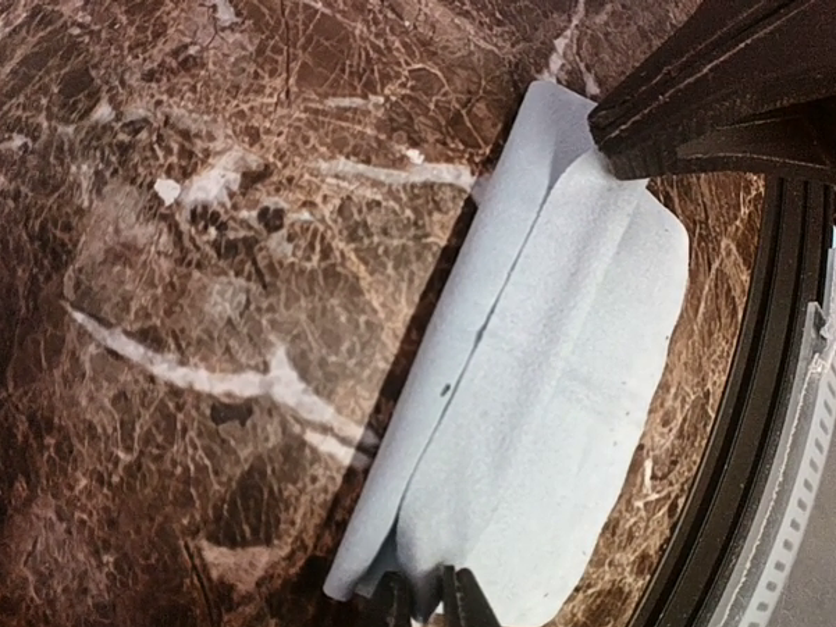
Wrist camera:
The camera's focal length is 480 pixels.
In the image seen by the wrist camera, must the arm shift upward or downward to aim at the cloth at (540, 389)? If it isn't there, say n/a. Up.
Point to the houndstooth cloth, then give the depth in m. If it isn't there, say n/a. n/a
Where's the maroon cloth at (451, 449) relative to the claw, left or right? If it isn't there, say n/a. n/a
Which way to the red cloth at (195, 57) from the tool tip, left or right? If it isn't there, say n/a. n/a
